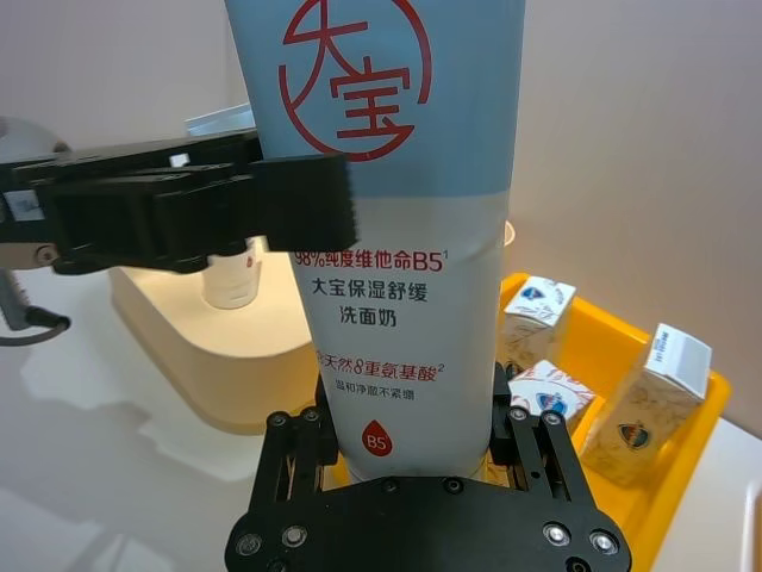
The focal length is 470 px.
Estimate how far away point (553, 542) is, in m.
0.106
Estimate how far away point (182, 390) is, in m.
0.346
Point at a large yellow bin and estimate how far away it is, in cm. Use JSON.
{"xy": [601, 344], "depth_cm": 38.1}
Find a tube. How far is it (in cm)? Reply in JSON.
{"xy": [403, 86], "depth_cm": 9.3}
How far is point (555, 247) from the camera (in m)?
0.468
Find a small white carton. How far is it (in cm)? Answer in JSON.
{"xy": [662, 390], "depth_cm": 27.9}
